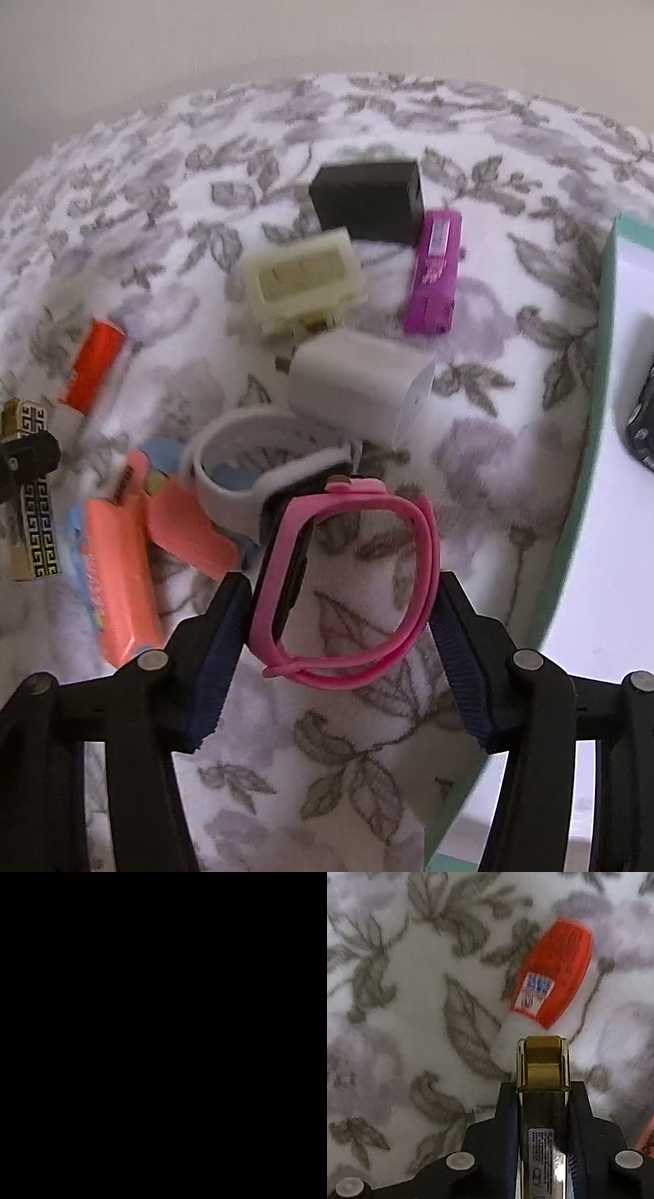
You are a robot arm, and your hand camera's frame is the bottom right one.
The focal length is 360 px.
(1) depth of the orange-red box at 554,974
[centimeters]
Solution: 16.1 centimeters.
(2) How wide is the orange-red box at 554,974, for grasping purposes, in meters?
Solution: 0.029 meters.
